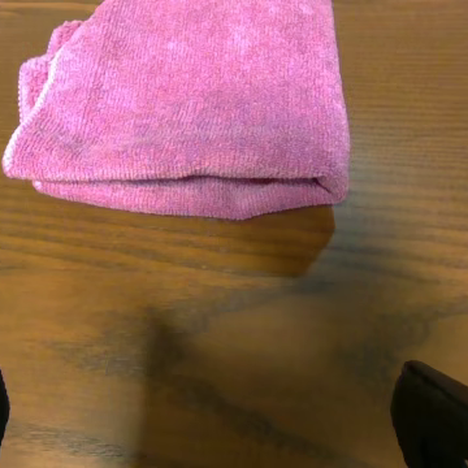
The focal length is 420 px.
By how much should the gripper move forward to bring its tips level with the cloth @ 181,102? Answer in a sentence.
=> The axial distance from the jaws to the cloth @ 181,102 is 12.6 cm.
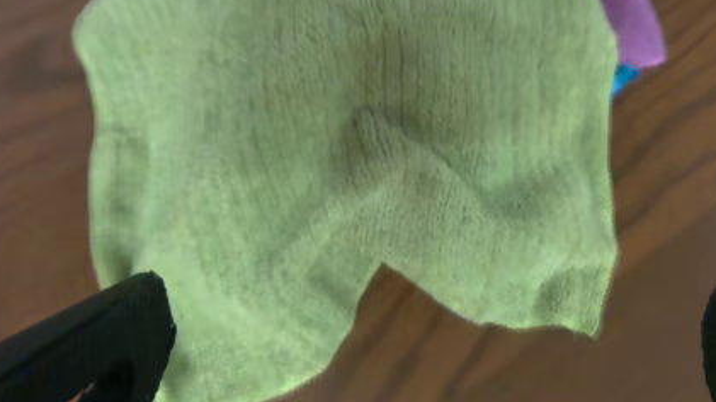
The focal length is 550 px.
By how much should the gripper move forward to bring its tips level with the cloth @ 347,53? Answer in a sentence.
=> The axial distance from the jaws to the cloth @ 347,53 is 15.9 cm.
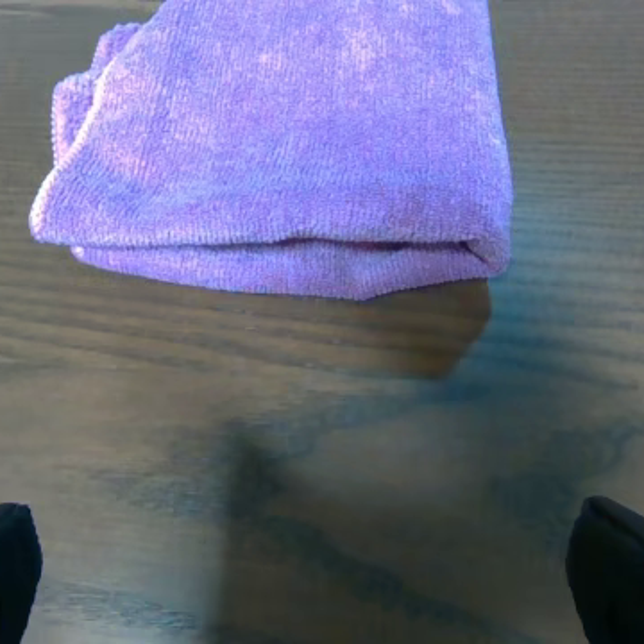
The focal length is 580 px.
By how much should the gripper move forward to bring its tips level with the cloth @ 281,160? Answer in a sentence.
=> The axial distance from the jaws to the cloth @ 281,160 is 11.6 cm.
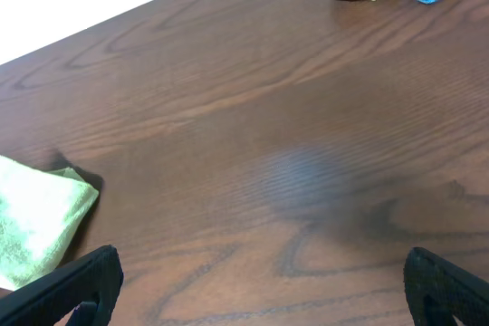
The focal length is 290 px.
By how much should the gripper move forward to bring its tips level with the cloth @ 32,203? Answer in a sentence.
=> The axial distance from the jaws to the cloth @ 32,203 is 23.9 cm.
